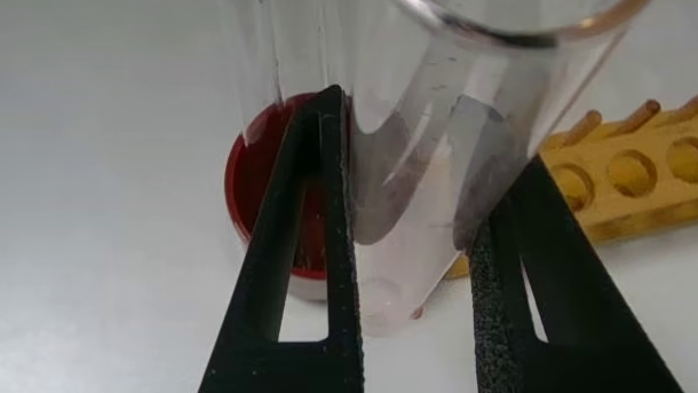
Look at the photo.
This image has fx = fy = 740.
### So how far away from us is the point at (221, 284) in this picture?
39 cm

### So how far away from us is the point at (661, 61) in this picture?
44 cm

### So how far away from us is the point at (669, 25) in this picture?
45 cm

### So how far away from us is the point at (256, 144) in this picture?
32 cm

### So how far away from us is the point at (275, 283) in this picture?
9 cm

